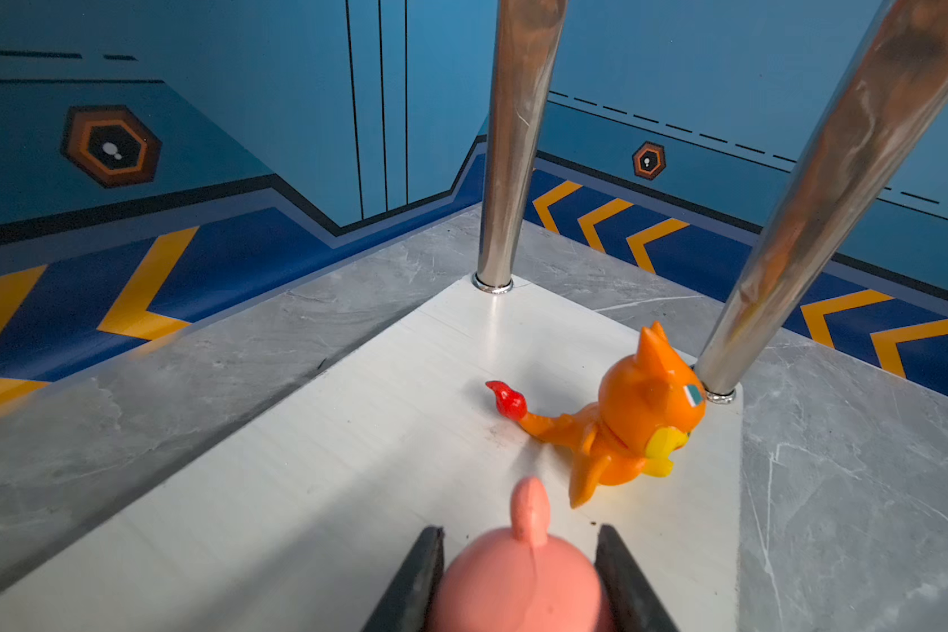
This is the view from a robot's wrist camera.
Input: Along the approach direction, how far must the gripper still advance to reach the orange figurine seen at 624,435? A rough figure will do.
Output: Around 5 centimeters.
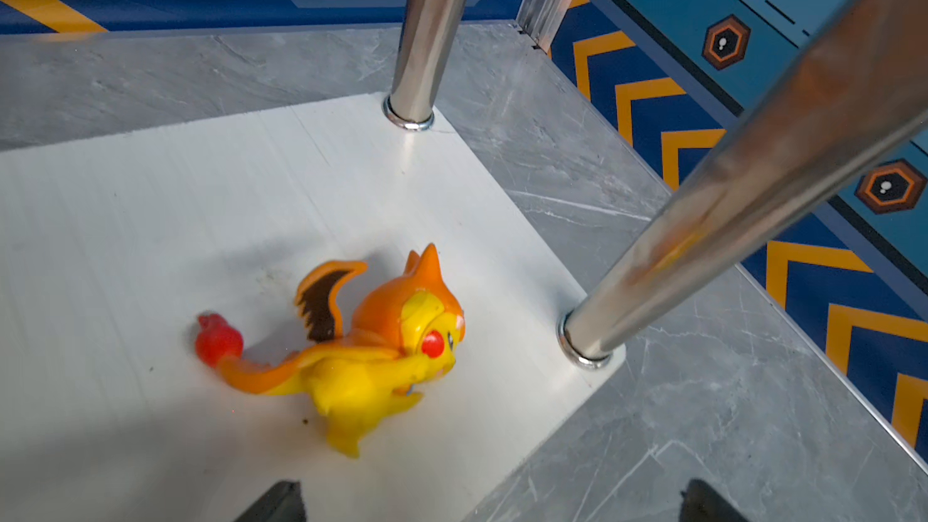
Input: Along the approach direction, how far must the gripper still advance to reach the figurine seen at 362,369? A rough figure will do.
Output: Around 4 centimeters.
